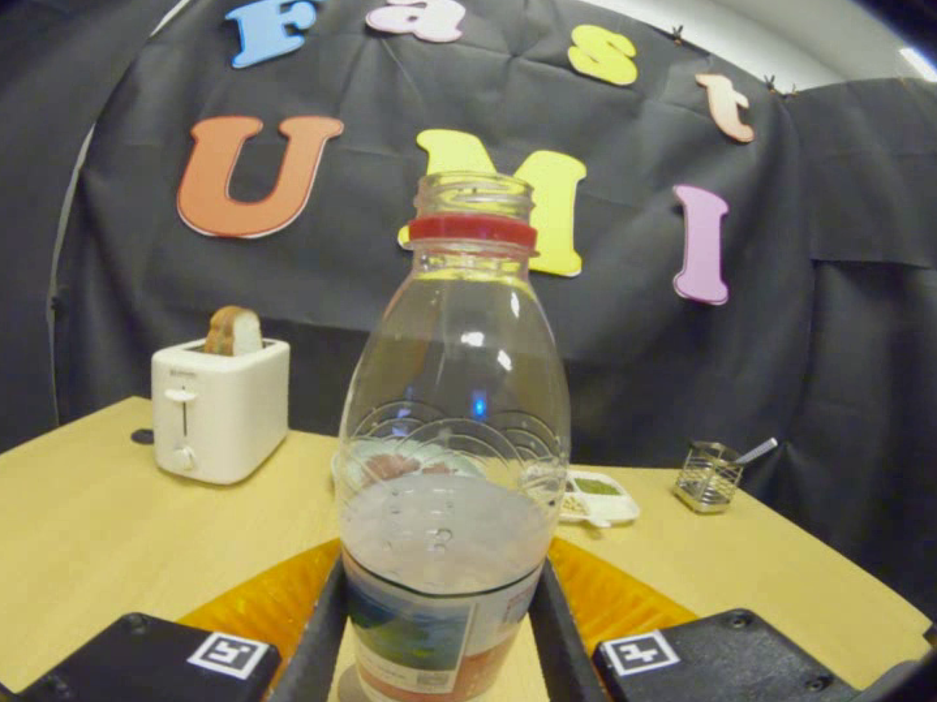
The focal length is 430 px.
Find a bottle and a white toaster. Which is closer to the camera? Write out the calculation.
Bottle: pixel (450, 472), depth ~ 9.5 cm
White toaster: pixel (218, 393), depth ~ 39.2 cm
Comparison: 9.5 < 39.2
Closer to the camera: bottle
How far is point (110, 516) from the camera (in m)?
0.300
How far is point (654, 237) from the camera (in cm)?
76.1
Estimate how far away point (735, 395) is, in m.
0.827
